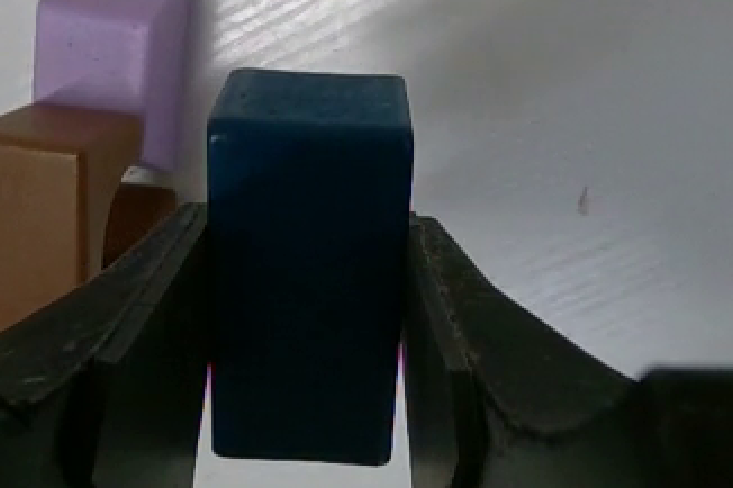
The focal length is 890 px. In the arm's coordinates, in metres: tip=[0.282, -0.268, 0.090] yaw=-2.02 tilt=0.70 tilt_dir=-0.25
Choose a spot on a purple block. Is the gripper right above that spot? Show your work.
Purple block: pixel (113, 21)
Where the gripper would land: (305, 230)
Error right in the image ~ -0.055 m
Error up in the image ~ 0.030 m
Image right, in the arm's axes = (cos(yaw), sin(yaw)) = (cos(-2.02), sin(-2.02)) = (-0.434, -0.901)
Image up, in the arm's axes = (-sin(yaw), cos(yaw)) = (0.901, -0.434)
Move = error right * image right + error up * image up = -0.055 * (-0.434, -0.901) + 0.030 * (0.901, -0.434) = (0.051, 0.037) m
Goal = tip + move = (0.282, -0.268) + (0.051, 0.037) = (0.333, -0.231) m
Length of the move = sqrt(0.051**2 + 0.037**2) = 0.063 m
Lined up (within 0.02 m)? 0.063 >= 0.02, so no
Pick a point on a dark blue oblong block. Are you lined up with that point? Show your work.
Dark blue oblong block: pixel (309, 151)
Where the gripper would land: (305, 230)
Error right in the image ~ 0.005 m
Error up in the image ~ 0.018 m
Image right, in the arm's axes = (cos(yaw), sin(yaw)) = (cos(-2.02), sin(-2.02)) = (-0.434, -0.901)
Image up, in the arm's axes = (-sin(yaw), cos(yaw)) = (0.901, -0.434)
Move = error right * image right + error up * image up = 0.005 * (-0.434, -0.901) + 0.018 * (0.901, -0.434) = (0.014, -0.012) m
Goal = tip + move = (0.282, -0.268) + (0.014, -0.012) = (0.296, -0.280) m
Length of the move = sqrt(0.014**2 + (-0.012)**2) = 0.018 m
Lined up (within 0.02 m)? 0.018 < 0.02, so yes
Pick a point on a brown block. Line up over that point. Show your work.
Brown block: pixel (39, 169)
Where the gripper would land: (305, 230)
Error right in the image ~ -0.061 m
Error up in the image ~ 0.002 m
Image right, in the arm's axes = (cos(yaw), sin(yaw)) = (cos(-2.02), sin(-2.02)) = (-0.434, -0.901)
Image up, in the arm's axes = (-sin(yaw), cos(yaw)) = (0.901, -0.434)
Move = error right * image right + error up * image up = -0.061 * (-0.434, -0.901) + 0.002 * (0.901, -0.434) = (0.028, 0.054) m
Goal = tip + move = (0.282, -0.268) + (0.028, 0.054) = (0.310, -0.214) m
Length of the move = sqrt(0.028**2 + 0.054**2) = 0.061 m
Lined up to begin with (within 0.02 m)? 0.061 >= 0.02, so no
